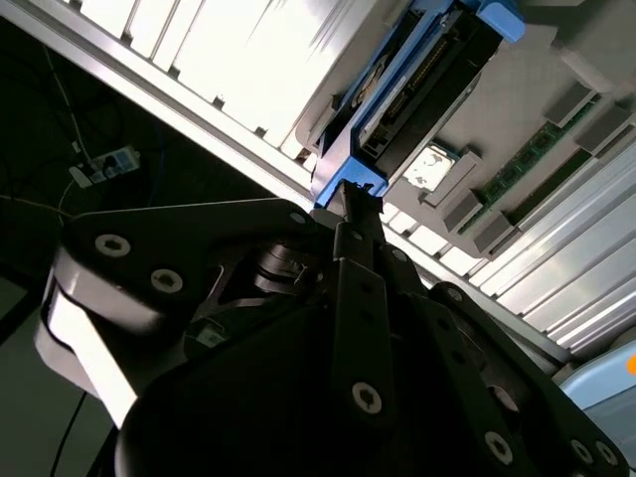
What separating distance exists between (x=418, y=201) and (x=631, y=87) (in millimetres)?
167

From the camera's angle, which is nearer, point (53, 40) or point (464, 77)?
point (464, 77)

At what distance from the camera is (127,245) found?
76 millimetres

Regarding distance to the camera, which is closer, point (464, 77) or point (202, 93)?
point (464, 77)

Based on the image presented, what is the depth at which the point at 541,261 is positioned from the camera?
14.56 inches

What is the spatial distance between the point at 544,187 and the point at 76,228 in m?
0.340

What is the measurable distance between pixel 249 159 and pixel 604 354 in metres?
0.398

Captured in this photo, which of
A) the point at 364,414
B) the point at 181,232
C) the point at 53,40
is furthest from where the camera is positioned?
the point at 53,40

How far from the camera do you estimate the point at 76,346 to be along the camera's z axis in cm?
7.6

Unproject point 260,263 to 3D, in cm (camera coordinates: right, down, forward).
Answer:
(-1.6, 0.8, 11.2)

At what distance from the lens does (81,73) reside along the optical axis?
3.525ft

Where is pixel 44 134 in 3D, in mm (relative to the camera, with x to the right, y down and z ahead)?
(-816, -305, 1165)

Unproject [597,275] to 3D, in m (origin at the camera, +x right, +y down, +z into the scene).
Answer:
(0.270, 0.038, 0.374)

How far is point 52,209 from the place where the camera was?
129.6 cm

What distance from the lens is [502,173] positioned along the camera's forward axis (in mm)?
315

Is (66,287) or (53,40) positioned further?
(53,40)

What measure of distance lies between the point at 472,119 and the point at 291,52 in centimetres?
14.6

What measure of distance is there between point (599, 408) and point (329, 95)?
17.08 inches

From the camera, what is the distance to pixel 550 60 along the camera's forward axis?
10.88 inches

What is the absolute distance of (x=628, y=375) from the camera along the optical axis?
391mm

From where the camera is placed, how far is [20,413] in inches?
37.15

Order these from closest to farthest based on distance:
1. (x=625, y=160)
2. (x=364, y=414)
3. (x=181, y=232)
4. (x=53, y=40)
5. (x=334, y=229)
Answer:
(x=364, y=414), (x=181, y=232), (x=334, y=229), (x=53, y=40), (x=625, y=160)

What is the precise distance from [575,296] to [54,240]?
152.9 centimetres
